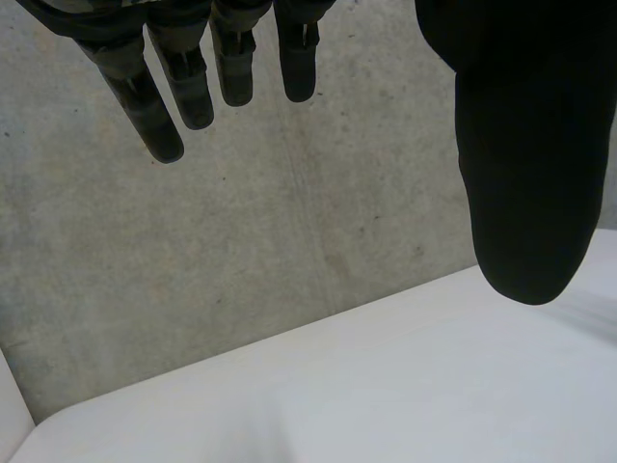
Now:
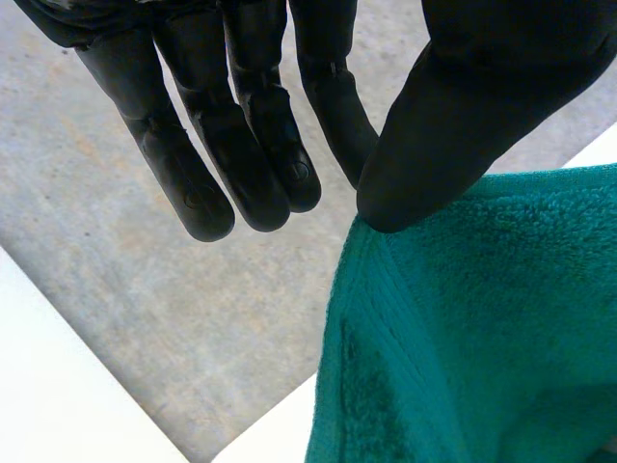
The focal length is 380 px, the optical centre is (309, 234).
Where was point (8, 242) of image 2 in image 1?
out of view
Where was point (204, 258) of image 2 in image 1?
[129, 210]
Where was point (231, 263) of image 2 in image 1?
[154, 227]
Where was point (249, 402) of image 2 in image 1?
[117, 368]
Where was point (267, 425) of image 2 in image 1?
[126, 398]
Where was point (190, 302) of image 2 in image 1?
[95, 248]
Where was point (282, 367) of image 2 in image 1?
[165, 345]
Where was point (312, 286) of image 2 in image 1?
[226, 280]
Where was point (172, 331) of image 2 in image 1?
[63, 270]
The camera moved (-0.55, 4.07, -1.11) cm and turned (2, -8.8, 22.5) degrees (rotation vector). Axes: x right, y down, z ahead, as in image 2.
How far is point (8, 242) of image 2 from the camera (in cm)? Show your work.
In image 1: out of view, so can't triangulate
Estimated depth ≈ 66.6 cm
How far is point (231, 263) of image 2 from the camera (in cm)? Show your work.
In image 1: (154, 227)
Lens distortion: small
With the camera's turn undone = (154, 227) rotated by (-2, 8.8, -22.5) degrees = (228, 286)
Shift in y = 286 - 263 = 23 px
Pixels from centre = 286 - 234 = 52 px
Depth = (focal length · move down - pixels from centre · move ahead) / shift = (380 · 4.07 - 52 · (-1.11)) / 23 = (1546.6 - (-57.72)) / 23 = 1604.32 / 23 = 69.8 cm
